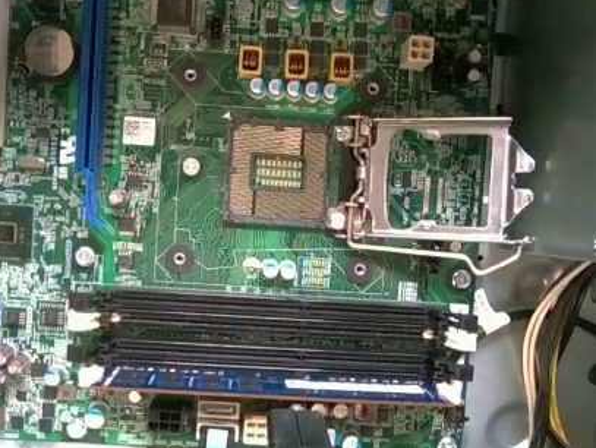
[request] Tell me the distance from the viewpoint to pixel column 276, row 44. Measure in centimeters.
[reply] Roughly 24.1 centimeters
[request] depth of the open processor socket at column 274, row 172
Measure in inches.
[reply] Roughly 9.5 inches
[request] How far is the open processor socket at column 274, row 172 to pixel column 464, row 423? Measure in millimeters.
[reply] Roughly 141 millimeters
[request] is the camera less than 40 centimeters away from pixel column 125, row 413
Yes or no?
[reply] Yes
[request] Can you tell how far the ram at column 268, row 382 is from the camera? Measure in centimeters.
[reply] Roughly 22.9 centimeters
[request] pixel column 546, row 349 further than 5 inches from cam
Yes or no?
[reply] Yes
